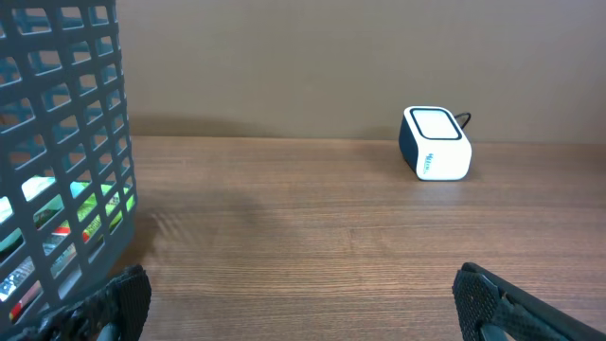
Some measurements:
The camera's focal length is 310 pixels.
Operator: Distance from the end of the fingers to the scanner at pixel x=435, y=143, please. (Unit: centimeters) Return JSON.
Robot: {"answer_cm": 44.2}
